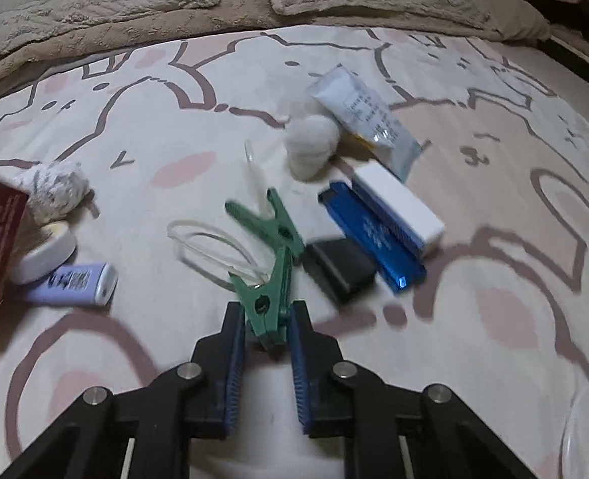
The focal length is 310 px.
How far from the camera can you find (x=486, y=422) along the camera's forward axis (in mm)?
100

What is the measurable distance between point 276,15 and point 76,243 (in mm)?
575

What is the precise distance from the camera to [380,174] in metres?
0.179

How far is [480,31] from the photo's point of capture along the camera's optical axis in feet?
1.949

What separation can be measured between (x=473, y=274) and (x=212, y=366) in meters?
0.146

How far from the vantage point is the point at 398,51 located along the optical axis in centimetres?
40.4

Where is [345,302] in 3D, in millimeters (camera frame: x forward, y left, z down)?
(142, -24, 30)

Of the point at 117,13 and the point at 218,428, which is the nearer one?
the point at 218,428

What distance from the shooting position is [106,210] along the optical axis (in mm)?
171

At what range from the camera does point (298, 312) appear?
111 millimetres

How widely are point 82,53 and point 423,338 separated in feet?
2.187

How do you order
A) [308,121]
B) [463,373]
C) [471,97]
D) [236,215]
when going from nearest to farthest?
[463,373], [236,215], [308,121], [471,97]

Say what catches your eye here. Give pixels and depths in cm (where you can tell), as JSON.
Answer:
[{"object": "white tin", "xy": [46, 253], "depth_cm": 12.9}, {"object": "green clothes clip", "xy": [275, 285], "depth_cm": 12.9}, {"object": "black block", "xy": [338, 270], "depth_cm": 13.3}, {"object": "white box", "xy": [398, 205], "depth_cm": 16.3}, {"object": "bed sheet", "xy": [519, 240], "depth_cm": 17.4}, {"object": "clear loop band", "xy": [212, 245]}]

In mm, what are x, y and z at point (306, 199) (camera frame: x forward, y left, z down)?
(187, -7, -24)

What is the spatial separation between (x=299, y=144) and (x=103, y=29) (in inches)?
20.93

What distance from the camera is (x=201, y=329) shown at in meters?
0.127

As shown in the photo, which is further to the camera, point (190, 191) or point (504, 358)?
point (190, 191)

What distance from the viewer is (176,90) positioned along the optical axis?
28.0cm
